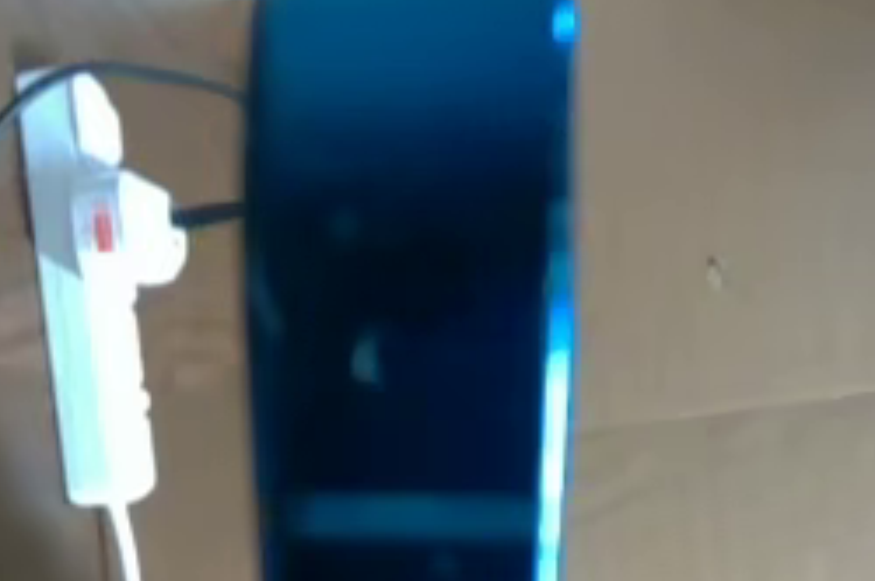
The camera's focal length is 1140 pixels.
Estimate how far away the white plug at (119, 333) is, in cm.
54.8
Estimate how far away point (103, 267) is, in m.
0.518
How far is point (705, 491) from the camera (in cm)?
90.5
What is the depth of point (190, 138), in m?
0.789
